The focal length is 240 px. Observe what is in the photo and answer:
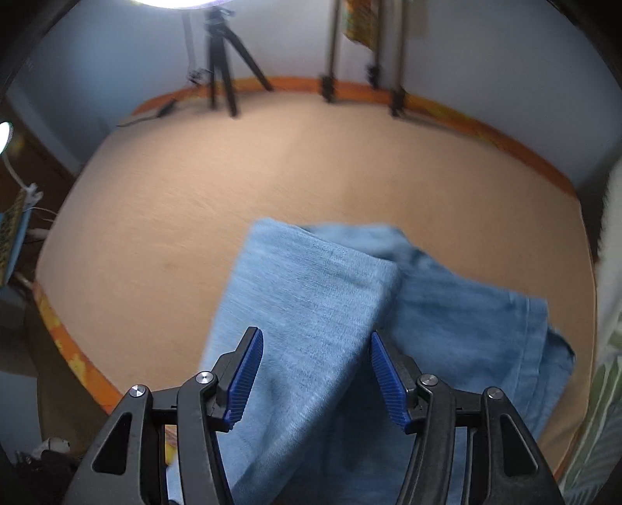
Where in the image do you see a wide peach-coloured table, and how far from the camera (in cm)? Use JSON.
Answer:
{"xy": [271, 175], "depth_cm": 27.2}

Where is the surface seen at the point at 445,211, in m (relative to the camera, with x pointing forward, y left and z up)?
(0.240, -0.153, 0.064)

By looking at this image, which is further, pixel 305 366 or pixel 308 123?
pixel 308 123

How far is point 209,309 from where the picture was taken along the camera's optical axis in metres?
0.222

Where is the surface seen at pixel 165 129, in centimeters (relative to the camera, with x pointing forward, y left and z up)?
(34.1, 27.9, 26.4)

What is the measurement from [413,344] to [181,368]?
0.216 metres

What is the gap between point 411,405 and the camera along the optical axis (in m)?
0.066

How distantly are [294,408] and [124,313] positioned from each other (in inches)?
9.71

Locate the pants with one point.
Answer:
(311, 310)

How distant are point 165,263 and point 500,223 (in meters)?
0.414

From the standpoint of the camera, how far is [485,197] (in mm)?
244

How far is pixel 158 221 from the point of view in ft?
0.876

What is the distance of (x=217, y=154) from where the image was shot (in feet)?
0.968

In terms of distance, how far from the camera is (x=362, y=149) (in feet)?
0.906

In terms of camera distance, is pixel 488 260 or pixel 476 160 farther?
pixel 476 160

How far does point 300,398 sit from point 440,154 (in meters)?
0.328

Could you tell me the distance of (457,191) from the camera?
0.248 metres

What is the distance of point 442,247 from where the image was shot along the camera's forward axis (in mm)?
227

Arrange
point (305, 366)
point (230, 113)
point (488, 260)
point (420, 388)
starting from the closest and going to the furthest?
point (420, 388) < point (305, 366) < point (488, 260) < point (230, 113)
